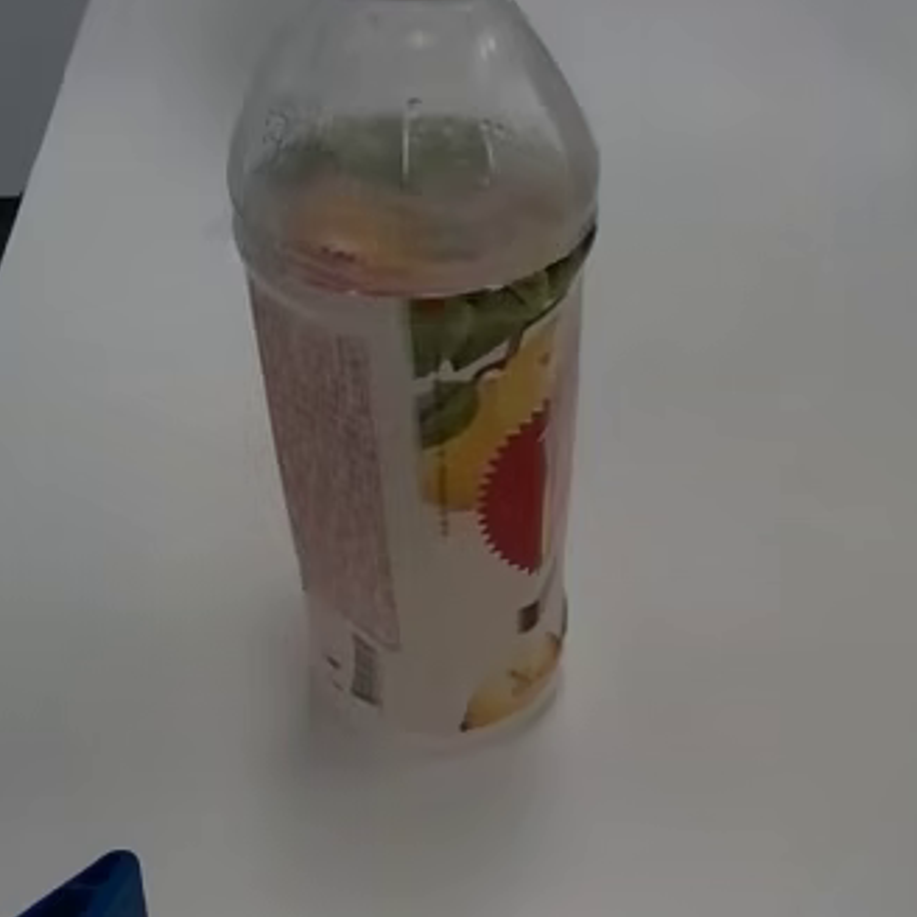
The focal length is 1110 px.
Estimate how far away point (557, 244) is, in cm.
19.0
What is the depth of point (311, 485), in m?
0.23
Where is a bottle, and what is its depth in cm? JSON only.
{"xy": [415, 213], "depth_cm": 17.8}
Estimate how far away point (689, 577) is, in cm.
33.3
